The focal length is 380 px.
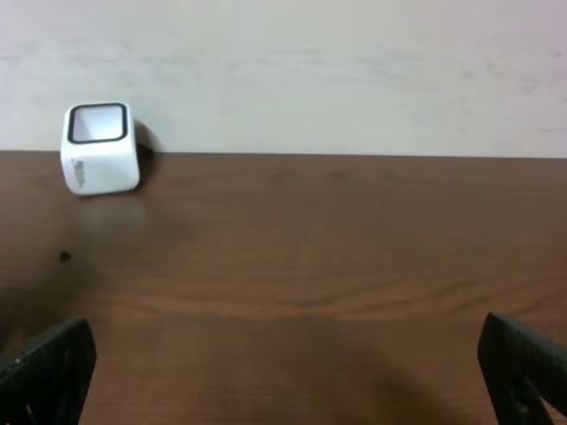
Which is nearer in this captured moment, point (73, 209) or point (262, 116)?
point (73, 209)

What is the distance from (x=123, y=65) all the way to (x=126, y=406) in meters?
0.461

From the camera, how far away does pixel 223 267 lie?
1.216 ft

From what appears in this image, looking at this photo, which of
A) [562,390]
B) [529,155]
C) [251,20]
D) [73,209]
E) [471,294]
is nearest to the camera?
[562,390]

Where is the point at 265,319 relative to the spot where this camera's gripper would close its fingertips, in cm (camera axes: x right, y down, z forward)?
(-1.4, 5.3, 22.0)

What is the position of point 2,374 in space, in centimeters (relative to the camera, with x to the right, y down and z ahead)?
(-5.0, 2.9, 6.7)

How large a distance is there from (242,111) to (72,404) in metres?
0.528

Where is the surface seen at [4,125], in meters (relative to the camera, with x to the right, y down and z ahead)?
(-0.434, -0.135, 0.587)

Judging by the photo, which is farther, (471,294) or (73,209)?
(73,209)

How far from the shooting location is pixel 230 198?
0.485 meters

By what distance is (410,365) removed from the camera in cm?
27.9

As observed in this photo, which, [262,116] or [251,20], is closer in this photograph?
[251,20]

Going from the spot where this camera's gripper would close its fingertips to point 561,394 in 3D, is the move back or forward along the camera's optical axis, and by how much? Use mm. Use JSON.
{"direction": "back", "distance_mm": 26}

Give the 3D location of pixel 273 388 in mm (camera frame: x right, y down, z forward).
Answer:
(-7, 121, 262)

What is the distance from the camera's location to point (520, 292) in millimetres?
348

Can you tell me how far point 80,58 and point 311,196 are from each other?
0.378 m

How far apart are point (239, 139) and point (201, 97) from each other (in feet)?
0.277

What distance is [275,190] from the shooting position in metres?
0.505

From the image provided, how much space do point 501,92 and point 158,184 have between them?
0.508 metres

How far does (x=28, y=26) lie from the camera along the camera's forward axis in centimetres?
51.2

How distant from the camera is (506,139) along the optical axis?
1.956 feet

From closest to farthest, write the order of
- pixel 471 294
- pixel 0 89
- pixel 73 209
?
pixel 471 294 → pixel 73 209 → pixel 0 89

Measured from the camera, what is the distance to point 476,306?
1.085 feet

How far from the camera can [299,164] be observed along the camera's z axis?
0.576 m

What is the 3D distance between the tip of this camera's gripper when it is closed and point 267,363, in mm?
199

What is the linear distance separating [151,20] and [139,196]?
0.780 feet

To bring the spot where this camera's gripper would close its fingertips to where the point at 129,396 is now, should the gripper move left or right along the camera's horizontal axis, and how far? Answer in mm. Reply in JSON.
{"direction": "left", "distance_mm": 102}
